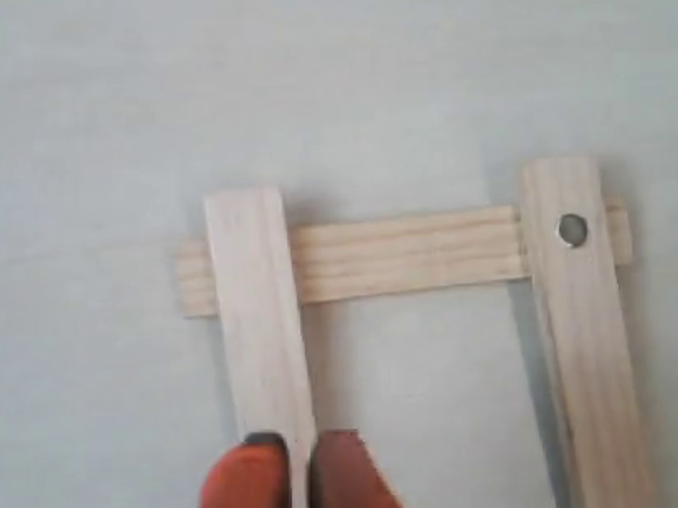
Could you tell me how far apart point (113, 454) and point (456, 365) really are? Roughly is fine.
0.08 m
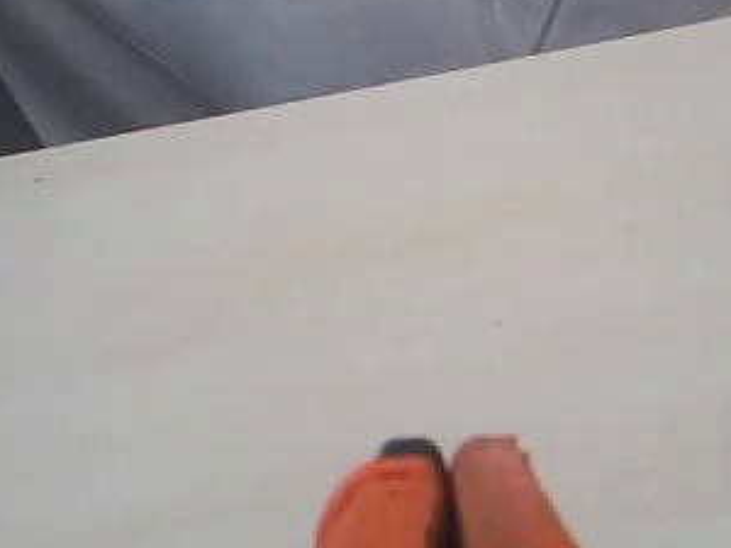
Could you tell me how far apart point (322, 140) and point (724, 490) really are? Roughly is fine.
0.33 m
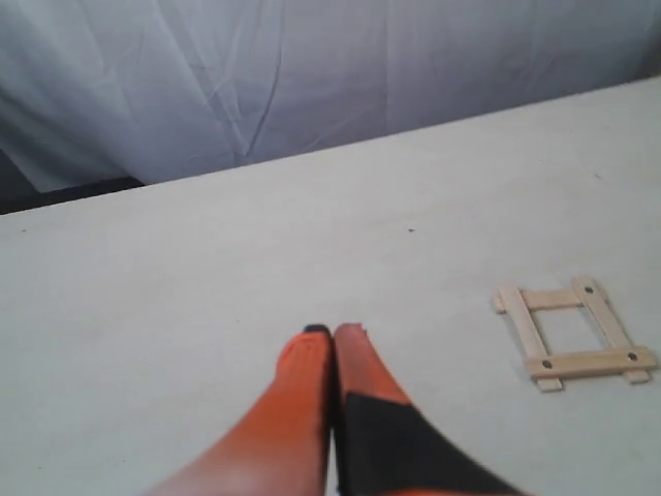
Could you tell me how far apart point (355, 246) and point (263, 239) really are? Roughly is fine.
0.11 m
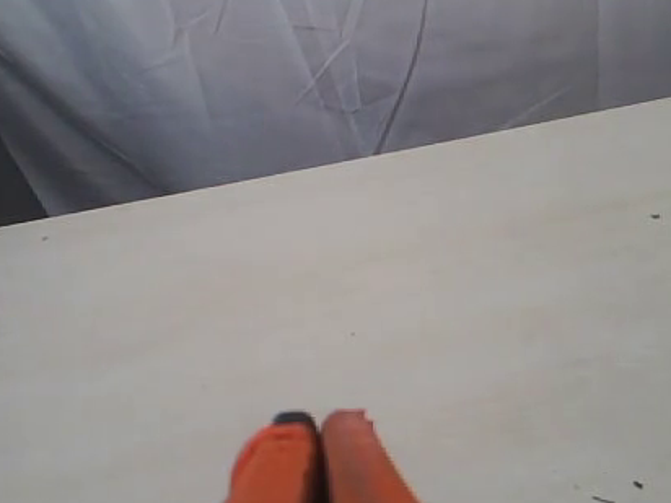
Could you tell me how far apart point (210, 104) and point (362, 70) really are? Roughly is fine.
0.16 m
